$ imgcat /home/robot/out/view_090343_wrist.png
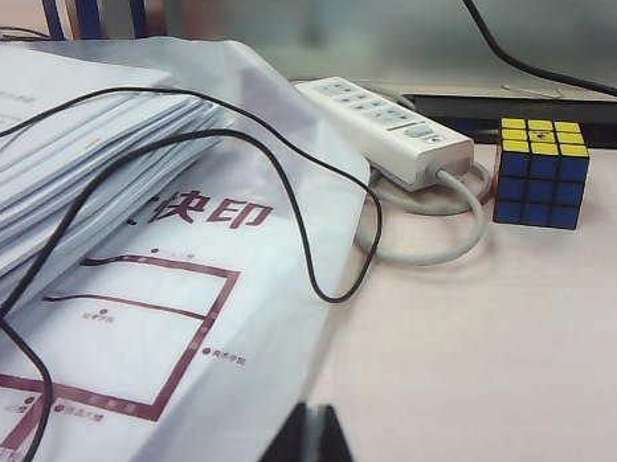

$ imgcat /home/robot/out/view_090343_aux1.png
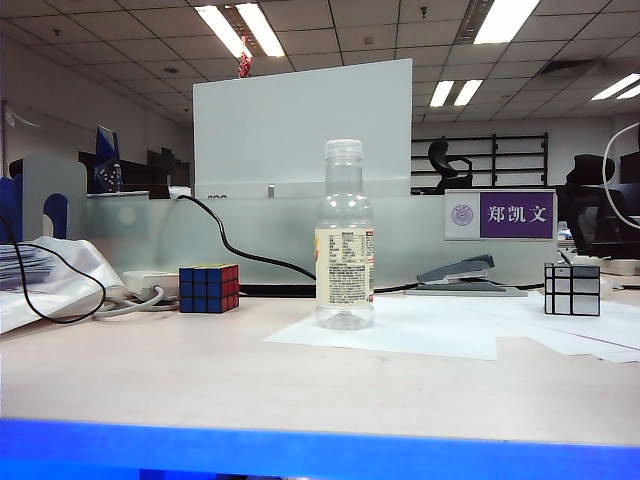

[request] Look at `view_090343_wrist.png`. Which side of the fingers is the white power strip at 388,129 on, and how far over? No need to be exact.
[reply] right 2 cm
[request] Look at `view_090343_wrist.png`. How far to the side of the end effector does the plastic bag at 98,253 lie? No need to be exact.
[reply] left 15 cm
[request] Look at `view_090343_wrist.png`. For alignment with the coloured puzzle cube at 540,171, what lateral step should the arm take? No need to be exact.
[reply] right 12 cm
